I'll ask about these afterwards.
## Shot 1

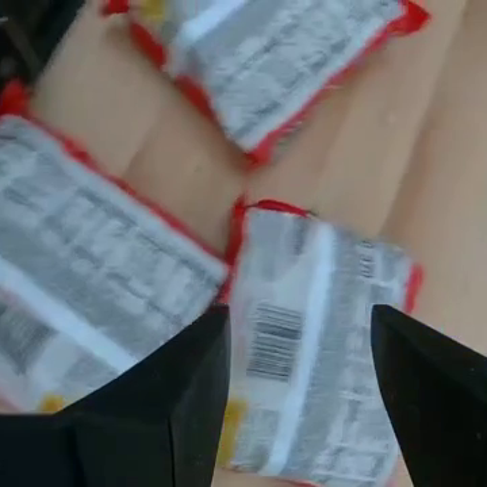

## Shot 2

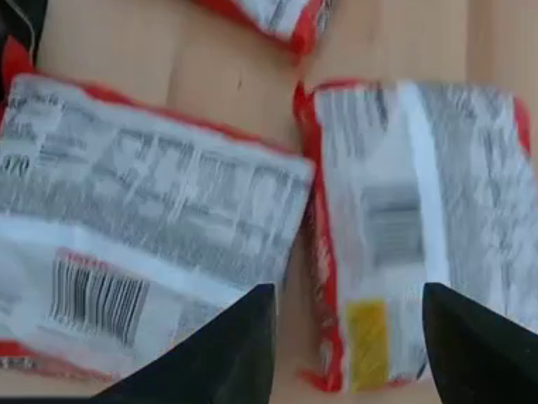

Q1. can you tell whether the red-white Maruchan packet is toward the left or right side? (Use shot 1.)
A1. Left.

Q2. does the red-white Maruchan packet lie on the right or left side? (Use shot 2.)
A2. Right.

